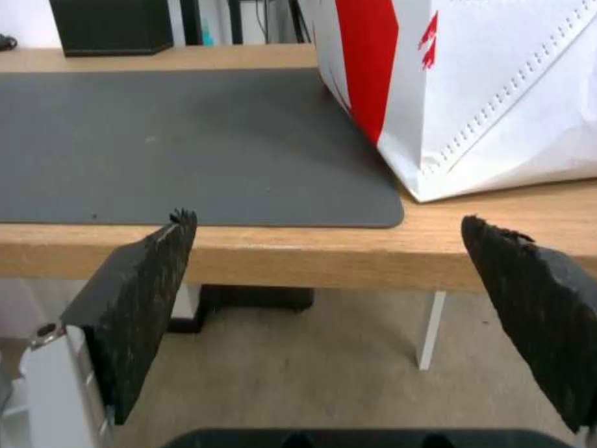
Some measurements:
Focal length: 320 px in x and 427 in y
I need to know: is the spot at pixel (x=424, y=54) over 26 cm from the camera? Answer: no
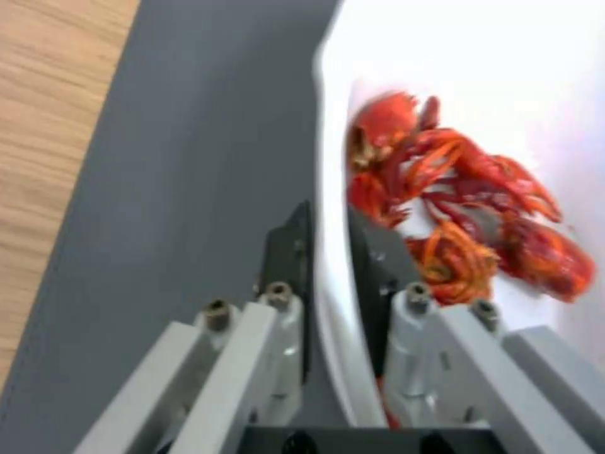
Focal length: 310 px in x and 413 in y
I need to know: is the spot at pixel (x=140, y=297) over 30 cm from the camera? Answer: no
